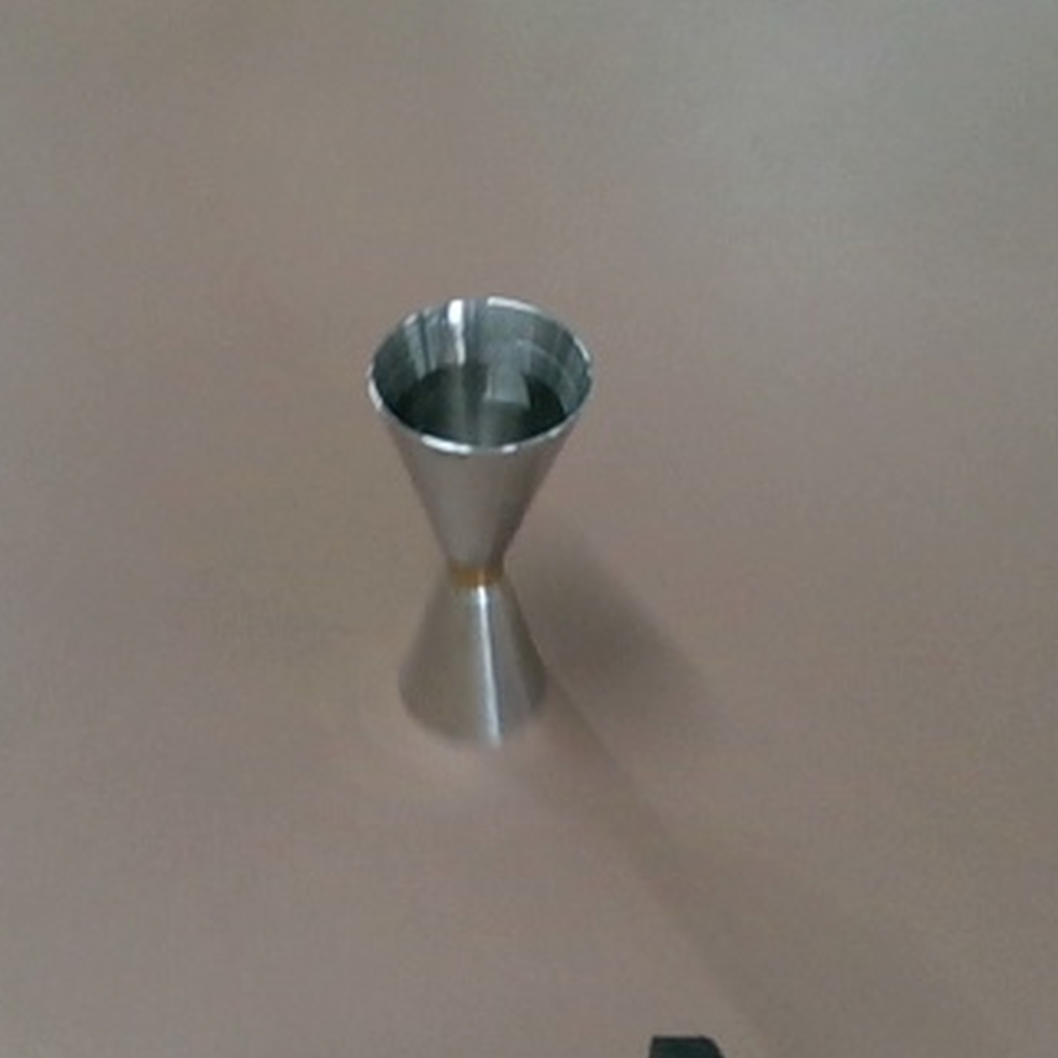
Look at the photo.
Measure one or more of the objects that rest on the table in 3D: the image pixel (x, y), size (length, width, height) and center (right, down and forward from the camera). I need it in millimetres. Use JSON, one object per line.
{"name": "silver metal jigger", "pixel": [479, 397], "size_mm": [50, 46, 105], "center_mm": [-15, 3, 323]}

